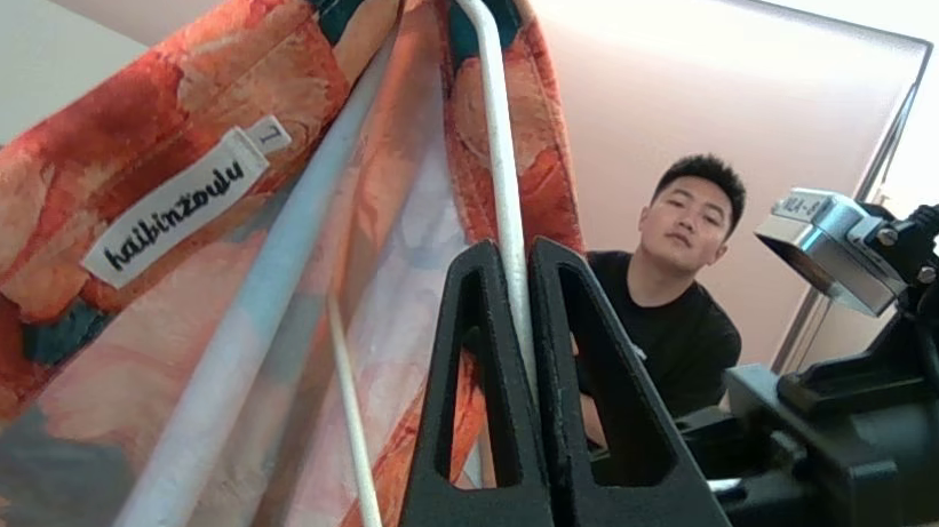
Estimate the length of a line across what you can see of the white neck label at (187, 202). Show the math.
Actual size ≈ 1.3 cm
Opposite edges: (169, 179), (205, 225)
Size in the image = sqrt((205 - 169)^2 + (225 - 179)^2) = 58 px
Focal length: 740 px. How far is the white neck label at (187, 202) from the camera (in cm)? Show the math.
Distance from the camera = focal length * actual size / size in the image = 740 * 1.3 / 58 = 16.6 cm
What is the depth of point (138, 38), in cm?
192.0
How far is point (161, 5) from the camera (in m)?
1.93
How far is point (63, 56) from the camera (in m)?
1.81
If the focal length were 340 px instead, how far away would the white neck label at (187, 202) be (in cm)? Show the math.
Distance from the camera = focal length * actual size / size in the image = 340 * 1.3 / 58 = 7.6 cm
